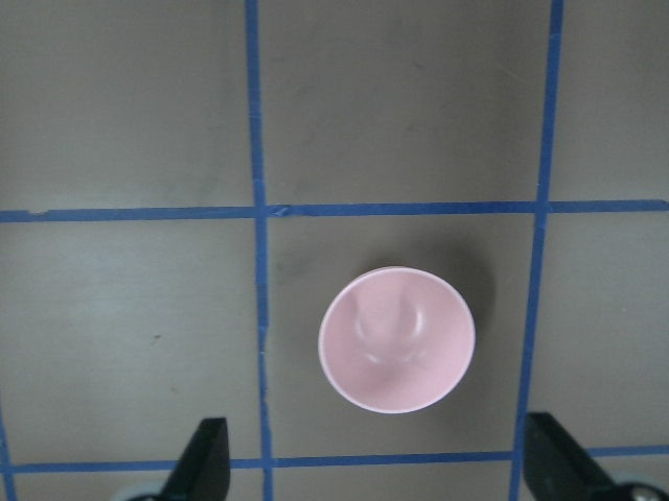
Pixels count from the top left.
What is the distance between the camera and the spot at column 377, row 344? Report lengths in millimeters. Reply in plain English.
The spot at column 377, row 344 sits 431 millimeters from the camera.
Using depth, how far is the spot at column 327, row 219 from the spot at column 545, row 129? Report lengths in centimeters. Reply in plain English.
The vector from the spot at column 327, row 219 to the spot at column 545, row 129 has a length of 19.2 centimeters.
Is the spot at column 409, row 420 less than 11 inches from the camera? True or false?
False.
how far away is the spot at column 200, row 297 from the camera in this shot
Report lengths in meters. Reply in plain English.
Seen from the camera, the spot at column 200, row 297 lies at a depth of 0.420 meters.
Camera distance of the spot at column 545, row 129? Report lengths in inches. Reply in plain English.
Measured from the camera, the spot at column 545, row 129 is 15.6 inches away.
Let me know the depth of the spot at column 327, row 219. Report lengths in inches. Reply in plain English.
In camera coordinates, the spot at column 327, row 219 has a depth of 16.0 inches.
